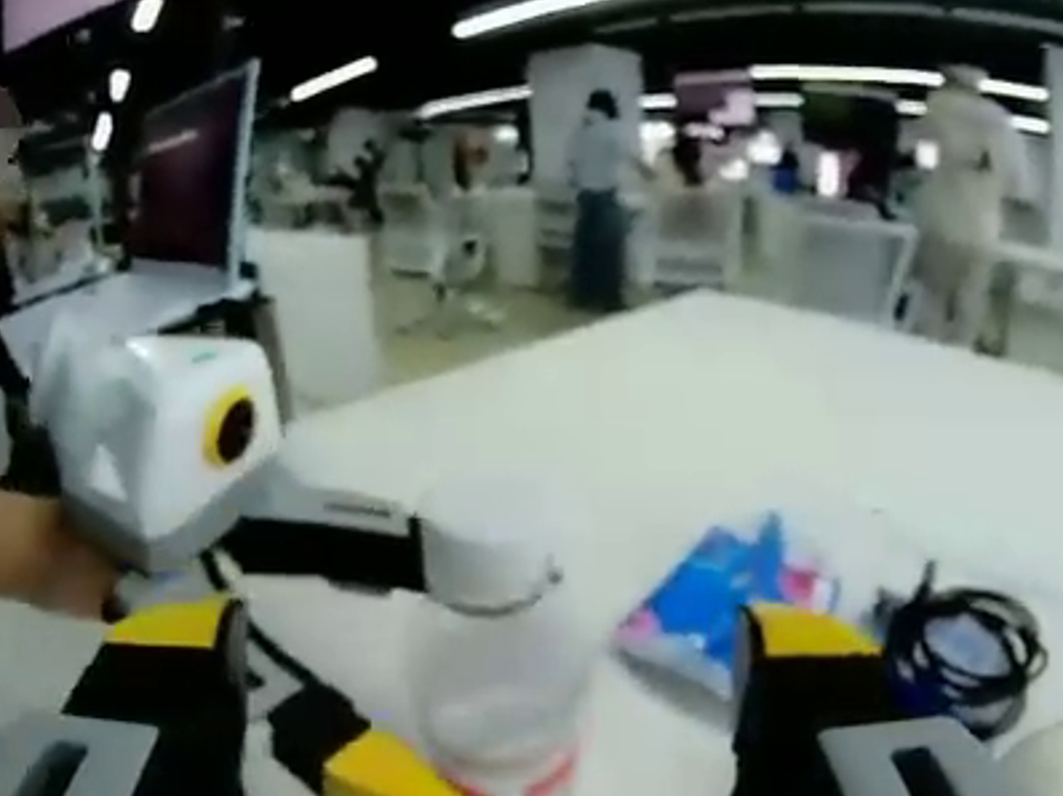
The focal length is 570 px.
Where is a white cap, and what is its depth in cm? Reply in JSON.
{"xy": [490, 532], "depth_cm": 12.4}
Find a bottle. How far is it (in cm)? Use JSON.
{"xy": [500, 655], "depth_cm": 12.8}
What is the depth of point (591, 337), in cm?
81.6
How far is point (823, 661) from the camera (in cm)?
7.6
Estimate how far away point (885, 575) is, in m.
0.294
